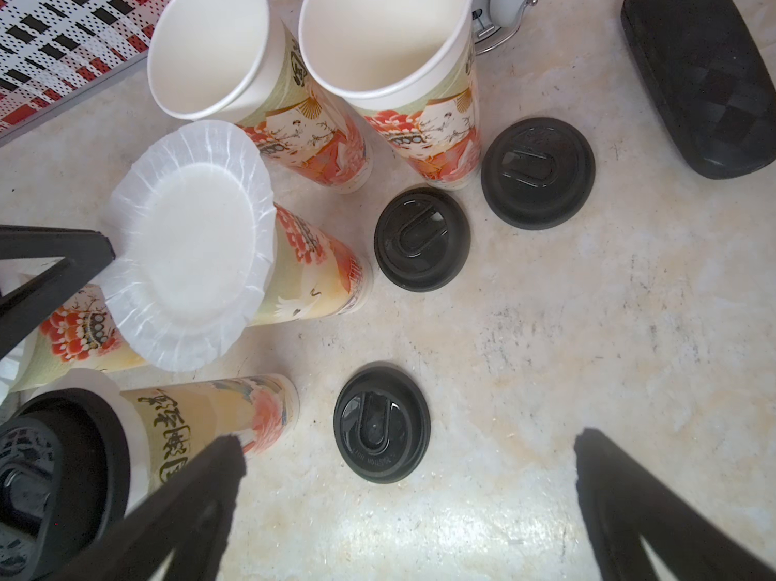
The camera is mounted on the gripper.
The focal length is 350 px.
(1) Would a person carrying the black round plastic lid at pixel (423, 229) over to the black oblong case at pixel (699, 61) have to move it toward the right or the left side of the photo?
Solution: Right.
(2) Is the black round plastic lid at pixel (423, 229) under 4.6 in wide? (yes/no)
Solution: Yes.
(3) Toward the black round plastic lid at pixel (423, 229) in the image: is the black oblong case at pixel (699, 61) moved up or down?
Solution: Down.
